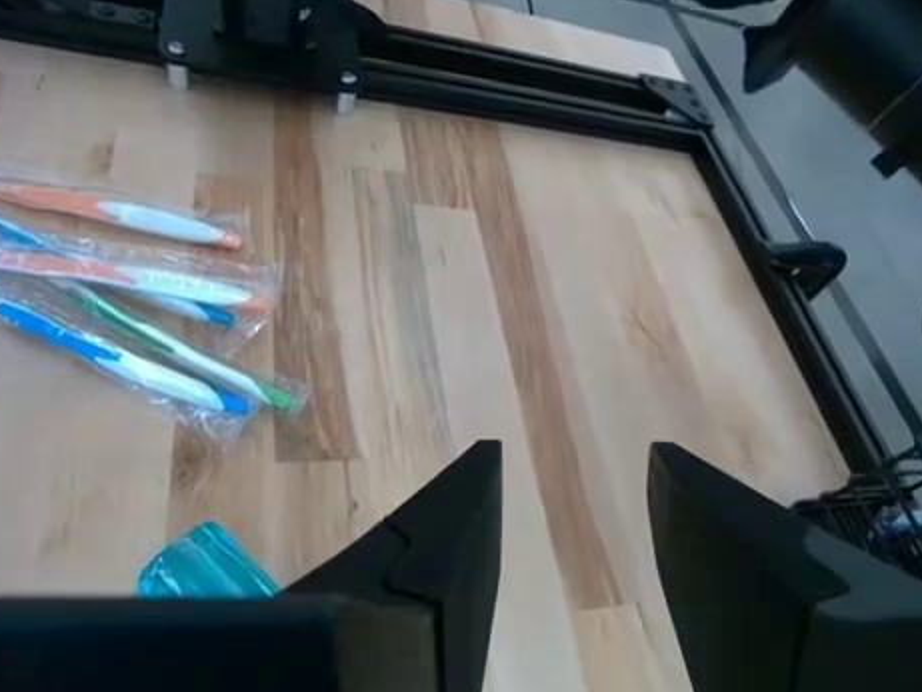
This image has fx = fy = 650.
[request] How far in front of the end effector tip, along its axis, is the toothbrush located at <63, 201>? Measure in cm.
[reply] 24.8 cm
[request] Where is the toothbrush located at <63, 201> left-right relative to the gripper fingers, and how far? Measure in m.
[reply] left: 0.246 m
